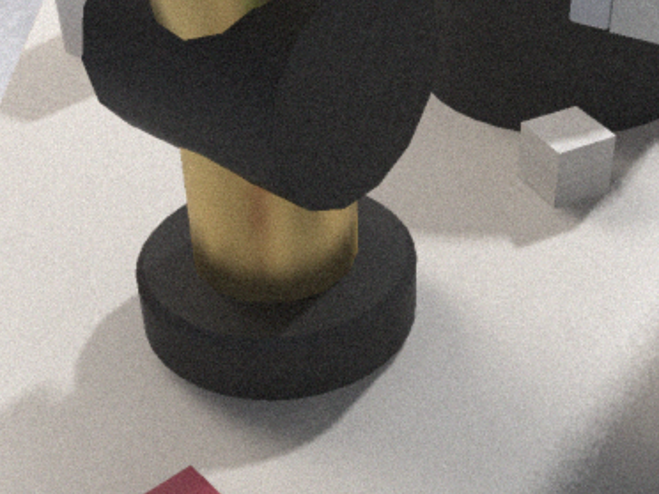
The surface at <328, 234> is at a depth of 0.473 m.
From the lens, the surface at <649, 478> is about 0.446 m away.
The cube near <565, 156> lies at roughly 0.572 m from the camera.
Seen from the camera, the surface at <511, 73> lies at a depth of 0.629 m.
The z-distance from the camera to the surface at <362, 383> is 0.492 m.
The surface at <225, 455> is at a depth of 0.462 m.
